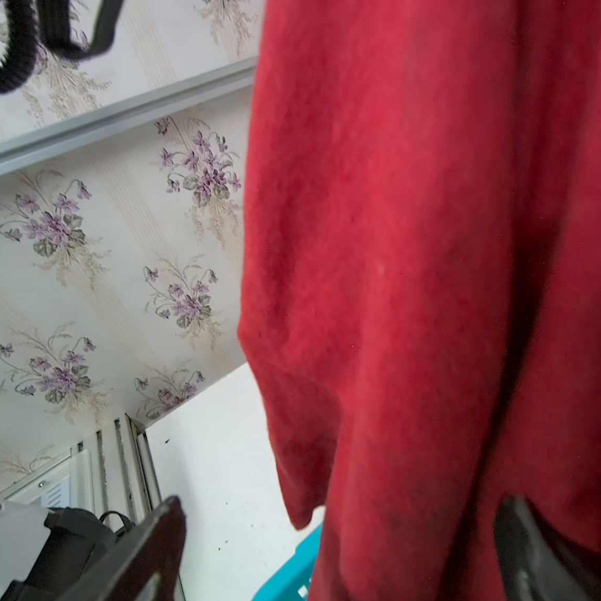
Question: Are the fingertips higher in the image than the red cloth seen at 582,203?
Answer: no

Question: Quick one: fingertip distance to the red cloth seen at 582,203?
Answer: 0.088 m

